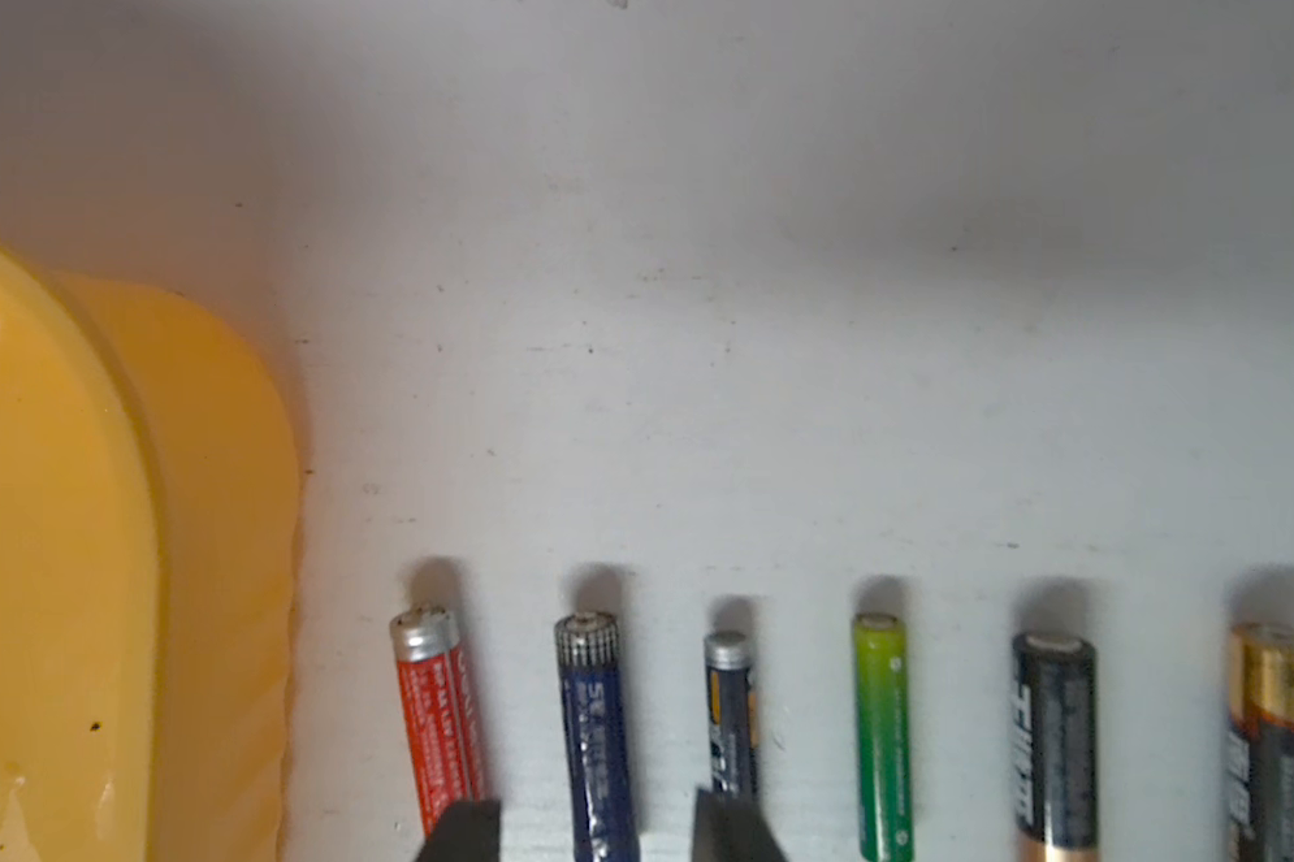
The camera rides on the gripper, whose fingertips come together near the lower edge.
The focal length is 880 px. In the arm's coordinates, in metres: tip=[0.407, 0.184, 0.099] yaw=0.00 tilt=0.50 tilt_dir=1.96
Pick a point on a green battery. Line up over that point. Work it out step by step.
Green battery: at (883, 733)
Going straight down, the gripper lands at: (669, 610)
Gap right in the picture ≈ 0.041 m
Gap up in the picture ≈ -0.017 m
Picture right, in the arm's axes = (cos(yaw), sin(yaw)) = (cos(0.00), sin(0.00)) = (1.000, 0.000)
Picture up, in the arm's axes = (-sin(yaw), cos(yaw)) = (0.000, 1.000)
Move = gap right × picture right + gap up × picture up = 0.041 × (1.000, 0.000) + (-0.017) × (0.000, 1.000) = (0.041, -0.017) m
New position = tip + move = (0.407, 0.184) + (0.041, -0.017) = (0.448, 0.167) m
Distance to move = √(0.041² + (-0.017)²) = 0.044 m
Already lined up (within 0.02 m)? 0.044 ≥ 0.02, so no
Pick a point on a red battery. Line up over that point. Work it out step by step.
Red battery: at (432, 668)
Going straight down, the gripper lands at: (669, 610)
Gap right in the picture ≈ -0.046 m
Gap up in the picture ≈ -0.011 m
Picture right, in the arm's axes = (cos(yaw), sin(yaw)) = (cos(0.00), sin(0.00)) = (1.000, 0.000)
Picture up, in the arm's axes = (-sin(yaw), cos(yaw)) = (0.000, 1.000)
Move = gap right × picture right + gap up × picture up = -0.046 × (1.000, 0.000) + (-0.011) × (0.000, 1.000) = (-0.046, -0.011) m
New position = tip + move = (0.407, 0.184) + (-0.046, -0.011) = (0.361, 0.173) m
Distance to move = √((-0.046)² + (-0.011)²) = 0.047 m
Already lined up (within 0.02 m)? 0.047 ≥ 0.02, so no
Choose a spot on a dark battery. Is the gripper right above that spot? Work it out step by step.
Dark battery: at (1273, 658)
Going straight down, the gripper lands at: (669, 610)
Gap right in the picture ≈ 0.104 m
Gap up in the picture ≈ 0.002 m
Picture right, in the arm's axes = (cos(yaw), sin(yaw)) = (cos(0.00), sin(0.00)) = (1.000, 0.000)
Picture up, in the arm's axes = (-sin(yaw), cos(yaw)) = (0.000, 1.000)
Move = gap right × picture right + gap up × picture up = 0.104 × (1.000, 0.000) + 0.002 × (0.000, 1.000) = (0.104, 0.002) m
New position = tip + move = (0.407, 0.184) + (0.104, 0.002) = (0.511, 0.186) m
Distance to move = √(0.104² + 0.002²) = 0.104 m
Lined up (within 0.02 m)? 0.104 ≥ 0.02, so no
